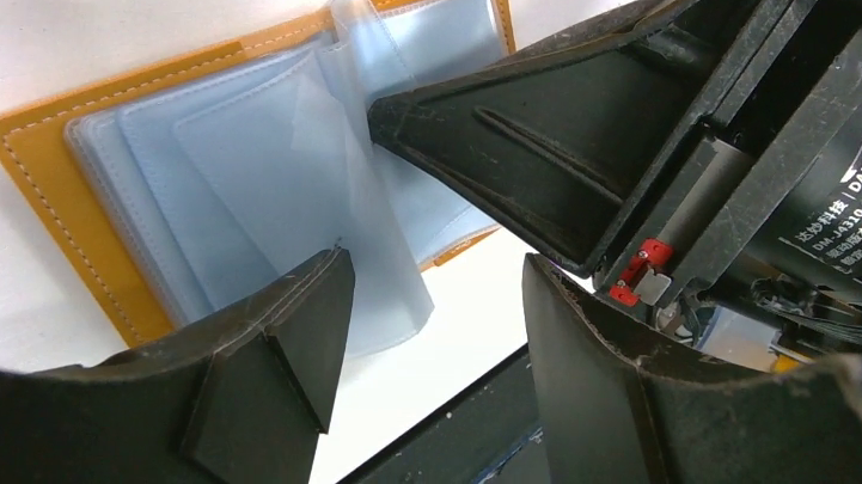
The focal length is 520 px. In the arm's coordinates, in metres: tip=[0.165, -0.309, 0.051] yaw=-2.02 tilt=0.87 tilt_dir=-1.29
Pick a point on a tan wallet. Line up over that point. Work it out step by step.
Tan wallet: at (31, 148)
Spot straight below the gripper: (372, 226)
Gap right in the image ≈ -0.082 m
Gap up in the image ≈ 0.039 m
Image right, in the arm's axes = (cos(yaw), sin(yaw)) = (cos(-2.02), sin(-2.02)) = (-0.434, -0.901)
Image up, in the arm's axes = (-sin(yaw), cos(yaw)) = (0.901, -0.434)
Move = gap right * image right + gap up * image up = -0.082 * (-0.434, -0.901) + 0.039 * (0.901, -0.434) = (0.071, 0.057) m
Goal = tip + move = (0.165, -0.309) + (0.071, 0.057) = (0.236, -0.252) m
Distance to move = sqrt(0.071^2 + 0.057^2) = 0.091 m
Lined up before the move (within 0.02 m)? 0.091 >= 0.02, so no
